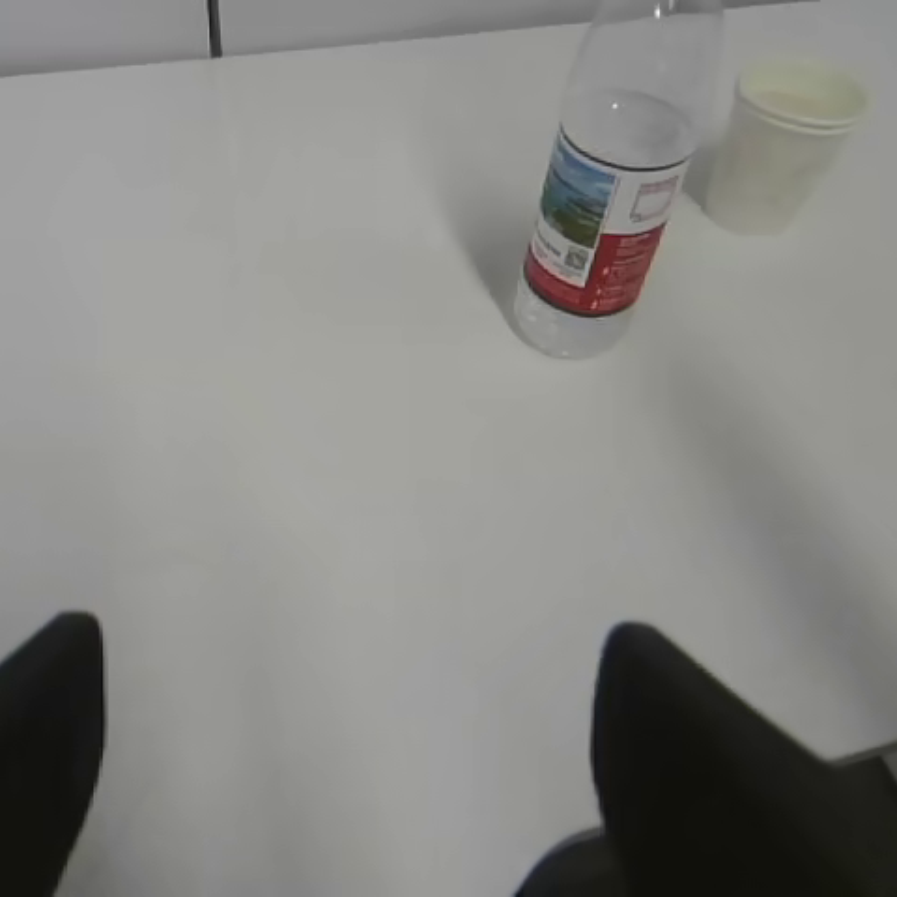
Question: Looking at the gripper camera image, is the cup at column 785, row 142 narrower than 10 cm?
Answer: yes

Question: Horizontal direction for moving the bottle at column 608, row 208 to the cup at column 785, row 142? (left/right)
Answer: right

